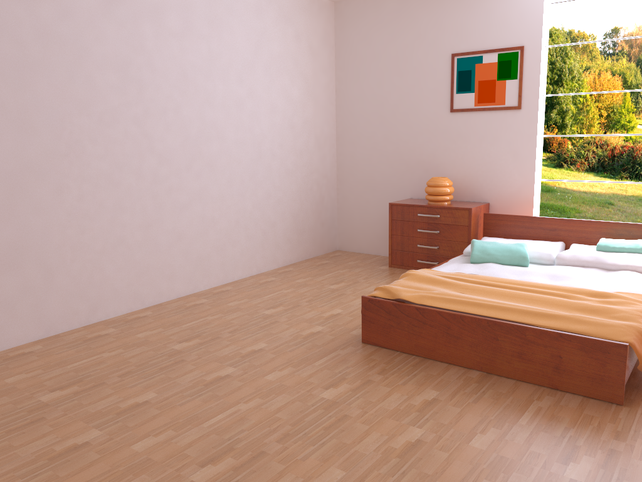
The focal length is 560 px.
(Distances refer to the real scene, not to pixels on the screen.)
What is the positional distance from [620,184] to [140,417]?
578 cm

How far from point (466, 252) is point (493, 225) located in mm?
654

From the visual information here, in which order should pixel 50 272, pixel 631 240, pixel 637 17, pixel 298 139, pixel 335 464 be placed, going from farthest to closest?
pixel 637 17 → pixel 298 139 → pixel 631 240 → pixel 50 272 → pixel 335 464

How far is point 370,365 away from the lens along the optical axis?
306 cm

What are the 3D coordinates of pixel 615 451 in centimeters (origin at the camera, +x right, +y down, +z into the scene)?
(116, 83, 220)

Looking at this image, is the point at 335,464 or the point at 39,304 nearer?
the point at 335,464

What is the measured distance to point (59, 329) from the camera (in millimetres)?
3670

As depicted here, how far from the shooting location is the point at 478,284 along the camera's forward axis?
3421mm

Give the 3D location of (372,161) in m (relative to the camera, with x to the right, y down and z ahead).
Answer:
(0.53, -0.82, 5.73)

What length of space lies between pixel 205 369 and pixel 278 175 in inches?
102

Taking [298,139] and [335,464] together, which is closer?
[335,464]

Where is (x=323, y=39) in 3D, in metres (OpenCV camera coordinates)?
(0.03, -2.03, 5.62)

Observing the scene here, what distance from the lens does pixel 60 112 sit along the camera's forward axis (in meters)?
3.54

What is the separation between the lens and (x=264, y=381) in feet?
9.50

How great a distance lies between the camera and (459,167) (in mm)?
5177

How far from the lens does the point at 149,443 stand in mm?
2325

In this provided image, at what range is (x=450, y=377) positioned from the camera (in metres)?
2.90

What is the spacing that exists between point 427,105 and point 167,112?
2.44m

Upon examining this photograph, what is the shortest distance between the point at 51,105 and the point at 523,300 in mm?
3083

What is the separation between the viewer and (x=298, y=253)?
5627 millimetres

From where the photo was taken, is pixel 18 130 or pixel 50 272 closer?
pixel 18 130

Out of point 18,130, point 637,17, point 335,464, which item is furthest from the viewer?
point 637,17

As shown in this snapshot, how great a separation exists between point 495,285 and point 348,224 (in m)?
2.81
